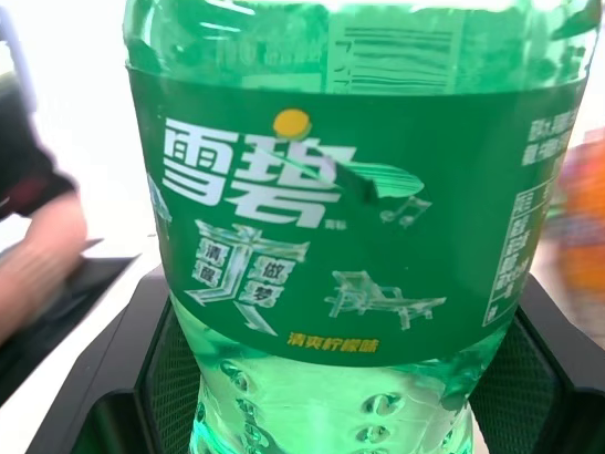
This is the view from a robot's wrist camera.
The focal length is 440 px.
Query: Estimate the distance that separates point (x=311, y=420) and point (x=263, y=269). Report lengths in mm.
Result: 25 mm
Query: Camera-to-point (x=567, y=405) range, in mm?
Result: 60 mm
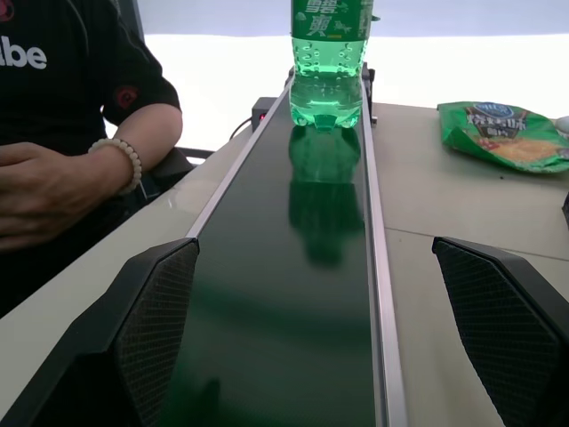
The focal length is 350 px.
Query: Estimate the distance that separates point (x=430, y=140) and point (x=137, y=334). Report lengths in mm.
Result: 450 mm
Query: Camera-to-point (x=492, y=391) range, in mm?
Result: 75 mm
